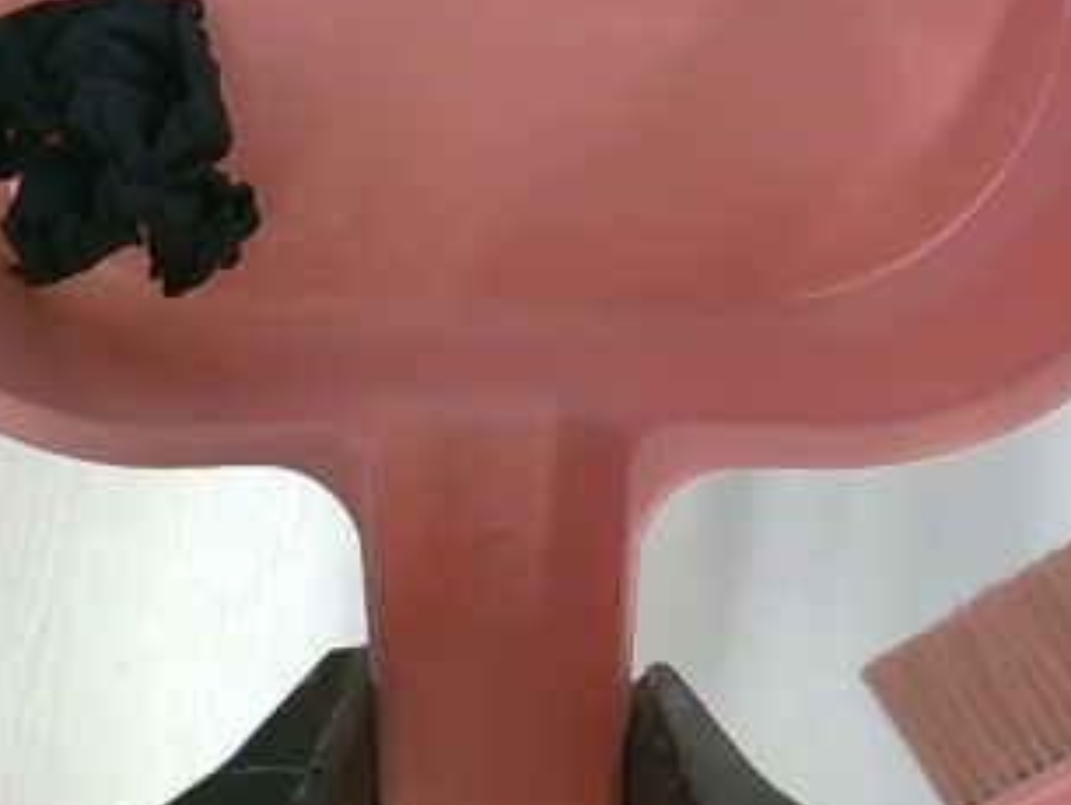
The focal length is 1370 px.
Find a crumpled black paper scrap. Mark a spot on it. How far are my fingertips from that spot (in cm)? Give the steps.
Where the fingertips would meet: pixel (499, 699), depth ≈ 14.9 cm
Crumpled black paper scrap: pixel (71, 134), depth ≈ 14.0 cm
Forward = object depth - fingertip depth = 14.0 - 14.9 = -0.9 cm
Right of the fingertips ≈ -4.4 cm
Down from the fingertips ≈ -5.9 cm
Distance = √(forward² + right² + down²) = √((-0.9)² + (-4.4)² + (-5.9)²) = 7.4 cm
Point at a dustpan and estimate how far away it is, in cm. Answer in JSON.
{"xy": [754, 103], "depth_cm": 14.0}
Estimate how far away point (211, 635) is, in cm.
52.6
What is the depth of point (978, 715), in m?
0.474
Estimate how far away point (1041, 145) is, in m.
0.138
